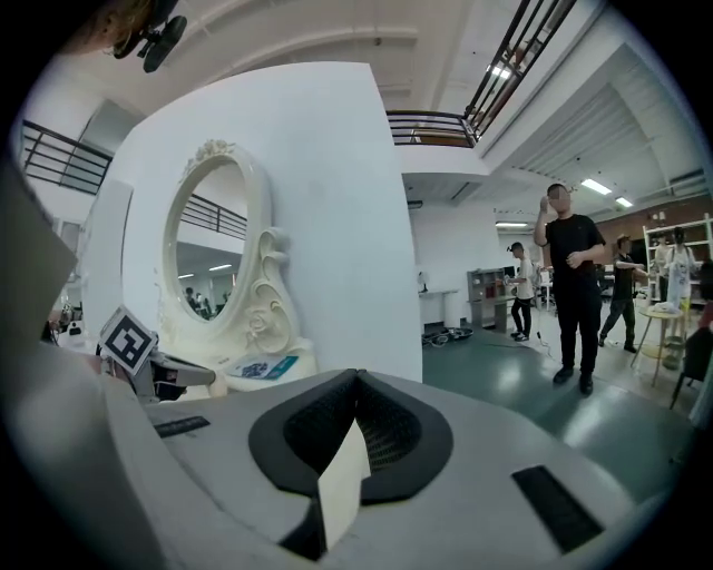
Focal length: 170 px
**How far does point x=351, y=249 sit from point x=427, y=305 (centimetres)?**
292.0

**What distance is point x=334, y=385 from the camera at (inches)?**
3.3

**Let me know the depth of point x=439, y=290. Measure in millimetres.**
3035

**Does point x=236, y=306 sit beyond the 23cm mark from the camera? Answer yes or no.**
Yes

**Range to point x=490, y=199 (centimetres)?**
282.6

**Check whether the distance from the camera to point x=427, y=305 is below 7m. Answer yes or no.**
Yes

